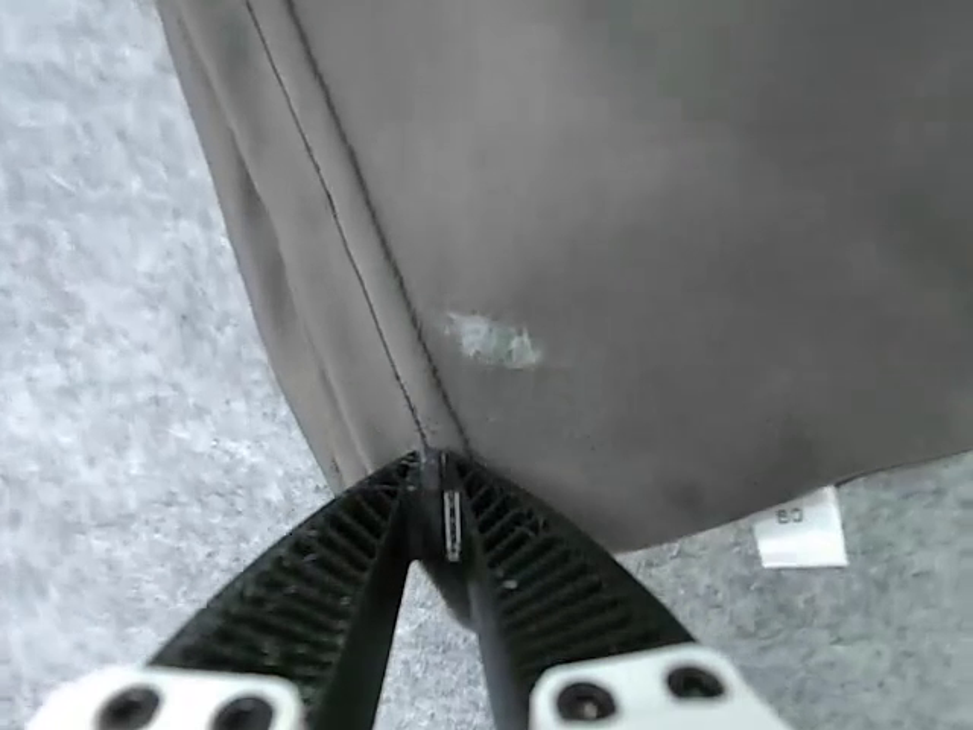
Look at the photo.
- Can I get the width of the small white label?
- 0.018 m.
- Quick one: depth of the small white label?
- 0.146 m.
